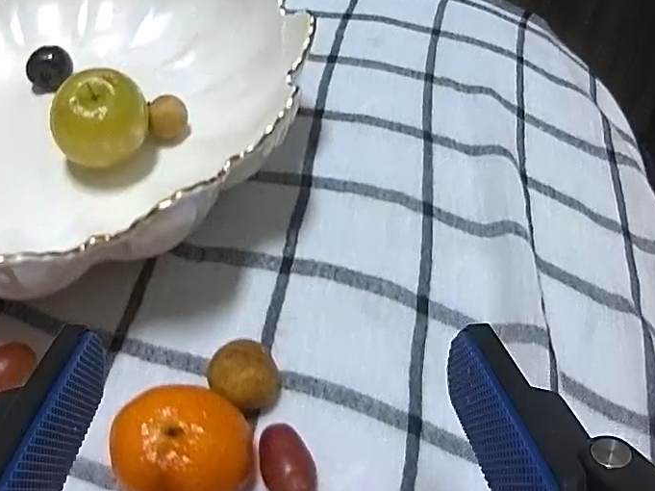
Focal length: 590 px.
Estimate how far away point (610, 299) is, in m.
0.228
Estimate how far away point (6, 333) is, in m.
0.229
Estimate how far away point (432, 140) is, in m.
0.313
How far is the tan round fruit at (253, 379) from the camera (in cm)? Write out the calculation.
Physical size ≈ 2.7 cm
Endpoints: (216, 351), (276, 396)
Apparent size = √((276 − 216)² + (396 − 351)²) = 75 px
Distance from the camera = focal length × physical size / apparent size = 590 × 2.7 / 75 = 21.2 cm
